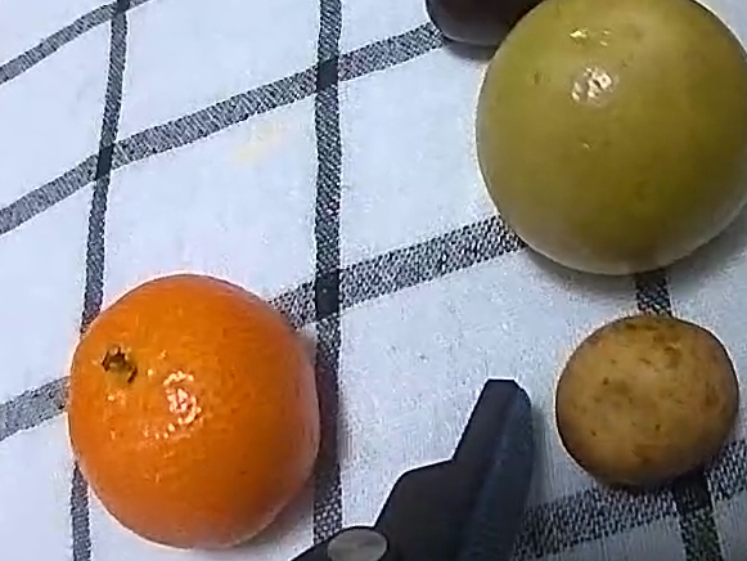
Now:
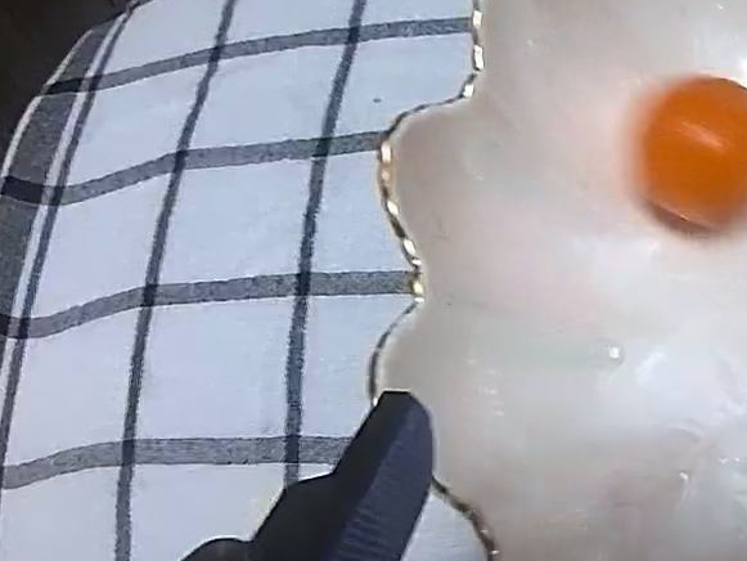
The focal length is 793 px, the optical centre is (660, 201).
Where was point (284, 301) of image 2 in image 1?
out of view
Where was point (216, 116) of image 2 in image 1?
out of view
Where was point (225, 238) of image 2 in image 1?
out of view
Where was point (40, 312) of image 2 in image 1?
out of view
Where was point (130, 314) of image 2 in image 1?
out of view
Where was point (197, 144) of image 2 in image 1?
out of view
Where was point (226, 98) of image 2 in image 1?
out of view
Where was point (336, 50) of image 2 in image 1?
out of view
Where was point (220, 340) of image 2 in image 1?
out of view
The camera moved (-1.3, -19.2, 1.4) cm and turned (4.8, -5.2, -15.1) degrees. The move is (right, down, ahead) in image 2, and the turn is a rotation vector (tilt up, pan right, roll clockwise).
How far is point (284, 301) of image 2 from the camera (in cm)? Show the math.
In image 1: out of view, so can't triangulate
Depth by eye: about 23.2 cm
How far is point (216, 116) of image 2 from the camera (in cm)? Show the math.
In image 1: out of view, so can't triangulate
Depth by eye: about 26.8 cm
